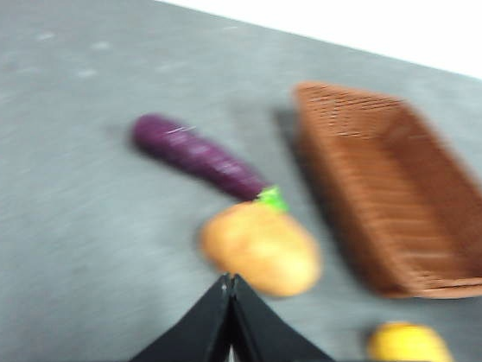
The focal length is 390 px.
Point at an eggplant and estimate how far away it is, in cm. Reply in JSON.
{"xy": [199, 157], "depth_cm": 37.0}
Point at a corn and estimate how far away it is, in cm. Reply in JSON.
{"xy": [409, 345], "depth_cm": 29.0}
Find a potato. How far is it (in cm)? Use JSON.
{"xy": [263, 249], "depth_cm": 28.2}
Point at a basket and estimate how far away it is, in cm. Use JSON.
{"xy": [396, 203], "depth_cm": 47.3}
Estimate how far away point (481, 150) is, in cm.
67.7
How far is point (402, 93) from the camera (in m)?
0.744
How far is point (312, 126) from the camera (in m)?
0.431
